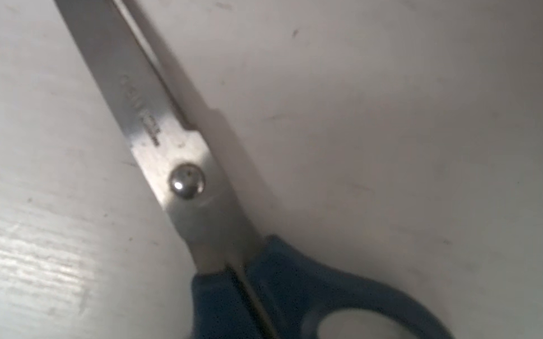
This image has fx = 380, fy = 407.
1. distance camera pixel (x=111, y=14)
0.067 m
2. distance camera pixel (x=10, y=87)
0.066 m
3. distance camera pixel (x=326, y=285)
0.087 m
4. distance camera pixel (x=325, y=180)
0.085 m
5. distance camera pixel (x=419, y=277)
0.095 m
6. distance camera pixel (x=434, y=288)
0.096 m
